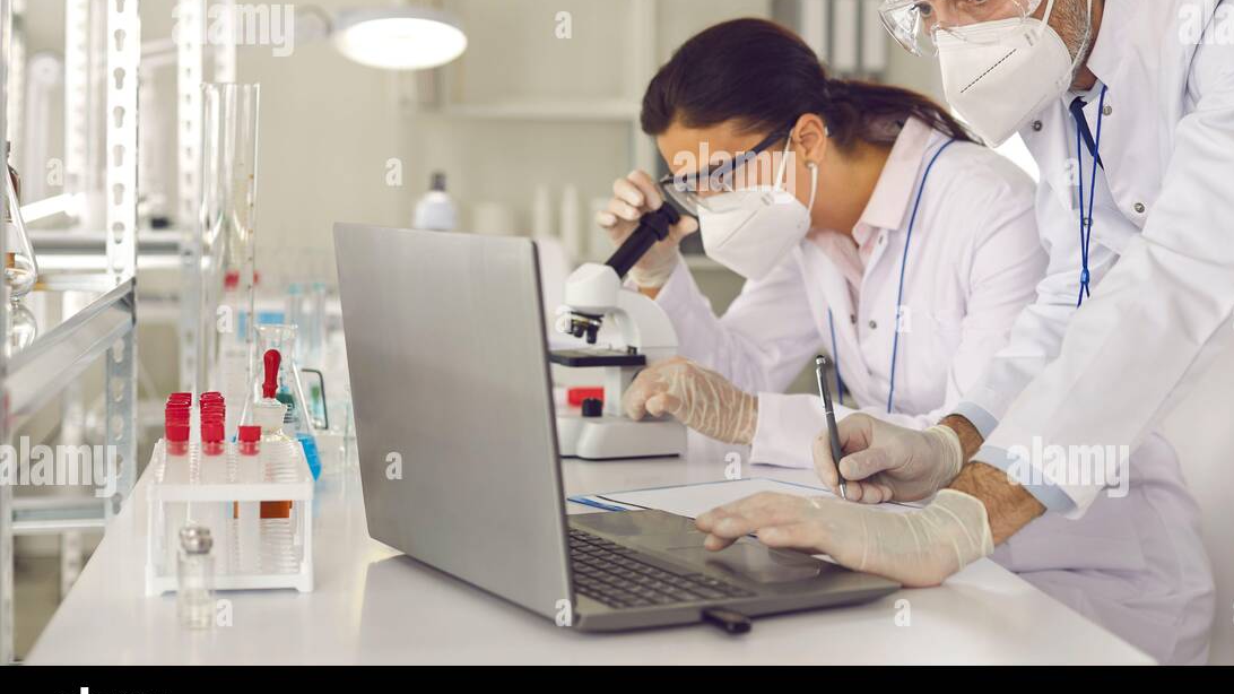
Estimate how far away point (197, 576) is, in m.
0.890
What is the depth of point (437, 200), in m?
3.738
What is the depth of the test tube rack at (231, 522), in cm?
97.3
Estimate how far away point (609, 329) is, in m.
1.782
